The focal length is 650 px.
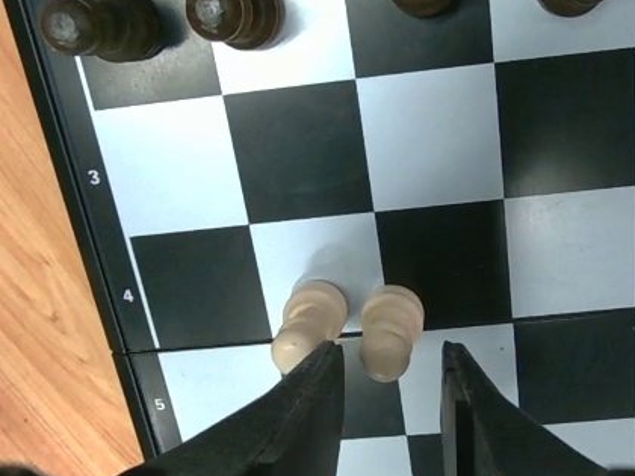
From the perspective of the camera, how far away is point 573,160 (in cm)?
14.6

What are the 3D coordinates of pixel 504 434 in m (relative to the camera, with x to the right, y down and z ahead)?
(0.025, 0.027, 0.085)

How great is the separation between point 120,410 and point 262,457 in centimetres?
14.2

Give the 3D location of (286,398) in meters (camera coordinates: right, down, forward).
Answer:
(-0.005, 0.026, 0.106)

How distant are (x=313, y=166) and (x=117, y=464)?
12.5cm

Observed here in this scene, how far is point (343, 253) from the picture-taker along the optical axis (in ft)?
0.54

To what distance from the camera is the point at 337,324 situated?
159mm

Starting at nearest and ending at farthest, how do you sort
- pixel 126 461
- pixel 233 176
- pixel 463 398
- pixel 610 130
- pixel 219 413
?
pixel 463 398, pixel 610 130, pixel 233 176, pixel 219 413, pixel 126 461

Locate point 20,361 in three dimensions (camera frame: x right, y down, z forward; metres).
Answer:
(-0.089, 0.038, 0.211)

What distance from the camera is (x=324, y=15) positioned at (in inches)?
5.82

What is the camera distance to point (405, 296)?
16.0 cm

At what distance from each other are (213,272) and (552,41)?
9.9 cm

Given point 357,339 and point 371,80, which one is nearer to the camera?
point 371,80

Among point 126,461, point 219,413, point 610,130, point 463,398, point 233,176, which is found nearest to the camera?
point 463,398

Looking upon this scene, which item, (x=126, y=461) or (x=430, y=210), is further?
(x=126, y=461)

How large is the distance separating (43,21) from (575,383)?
146mm

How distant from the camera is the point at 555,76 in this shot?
141 mm

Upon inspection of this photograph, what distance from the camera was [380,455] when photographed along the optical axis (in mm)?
180

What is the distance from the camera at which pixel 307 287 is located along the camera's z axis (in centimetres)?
16.4

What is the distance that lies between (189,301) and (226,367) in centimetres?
2.1

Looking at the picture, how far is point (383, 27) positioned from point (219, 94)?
0.134 ft

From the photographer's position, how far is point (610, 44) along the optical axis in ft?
0.45

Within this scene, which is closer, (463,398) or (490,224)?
(463,398)
